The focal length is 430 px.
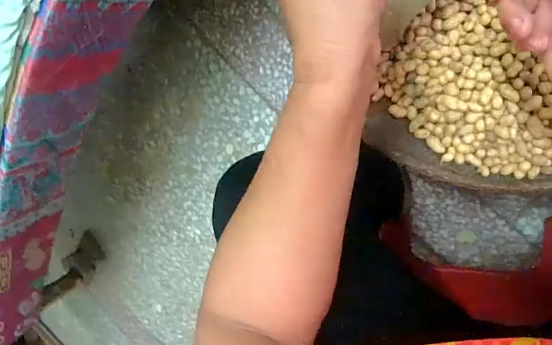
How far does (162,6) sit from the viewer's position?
88.6 centimetres

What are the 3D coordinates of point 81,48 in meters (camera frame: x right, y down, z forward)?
(-0.269, -0.144, 0.508)

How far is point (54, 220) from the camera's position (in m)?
0.746

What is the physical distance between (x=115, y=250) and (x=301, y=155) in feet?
3.266

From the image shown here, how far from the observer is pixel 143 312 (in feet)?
3.760

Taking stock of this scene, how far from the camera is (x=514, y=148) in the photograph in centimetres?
38.0

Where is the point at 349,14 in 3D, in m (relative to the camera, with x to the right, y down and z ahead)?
(0.039, -0.089, 0.226)

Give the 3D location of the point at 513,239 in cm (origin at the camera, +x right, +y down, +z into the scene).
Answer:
(42.0, 13.4, 68.3)

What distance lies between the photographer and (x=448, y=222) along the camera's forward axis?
733 millimetres

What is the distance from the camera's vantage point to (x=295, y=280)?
0.288 metres

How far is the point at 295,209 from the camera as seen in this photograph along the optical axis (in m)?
0.273

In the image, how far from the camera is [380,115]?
44.9cm

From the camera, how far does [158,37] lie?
0.905m
